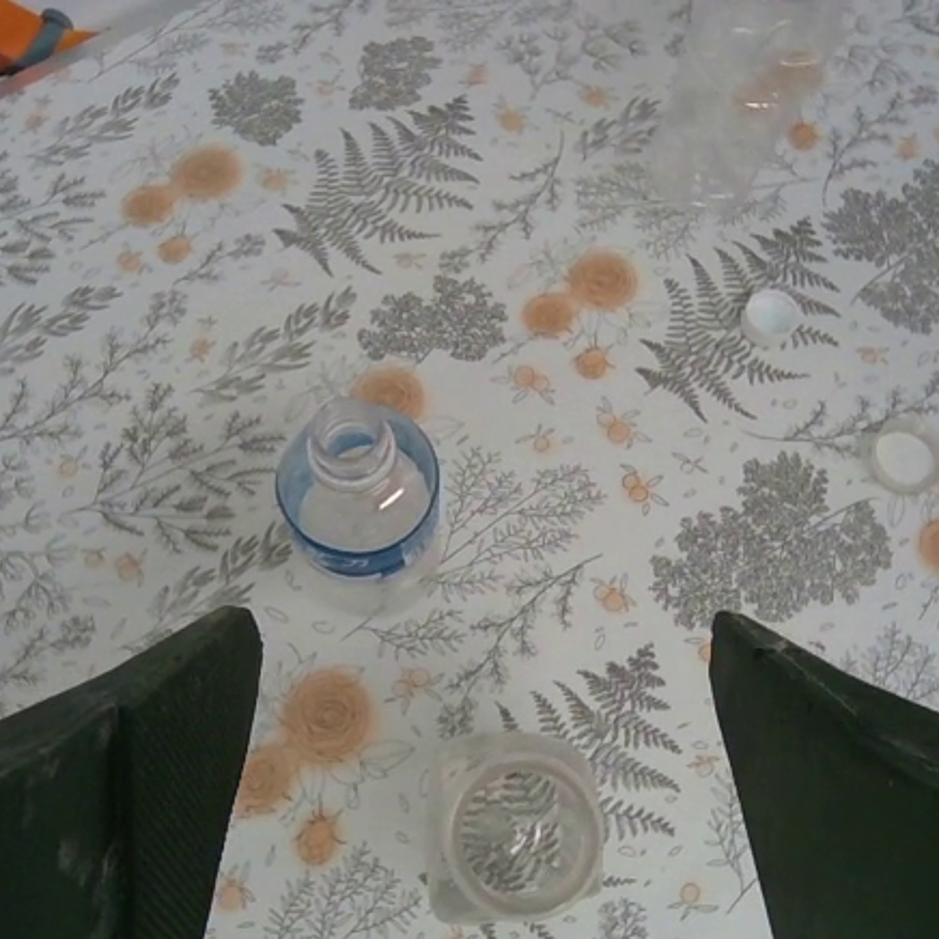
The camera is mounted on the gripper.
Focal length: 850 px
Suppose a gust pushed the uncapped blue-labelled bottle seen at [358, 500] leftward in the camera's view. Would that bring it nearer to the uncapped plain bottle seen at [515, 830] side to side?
no

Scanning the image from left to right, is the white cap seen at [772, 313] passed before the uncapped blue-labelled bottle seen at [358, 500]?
no

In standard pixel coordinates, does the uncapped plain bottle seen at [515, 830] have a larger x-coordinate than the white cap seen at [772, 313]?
no

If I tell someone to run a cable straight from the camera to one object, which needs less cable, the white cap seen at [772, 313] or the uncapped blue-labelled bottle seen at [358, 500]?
the uncapped blue-labelled bottle

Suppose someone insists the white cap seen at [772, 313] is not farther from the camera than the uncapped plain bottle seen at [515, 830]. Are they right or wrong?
wrong

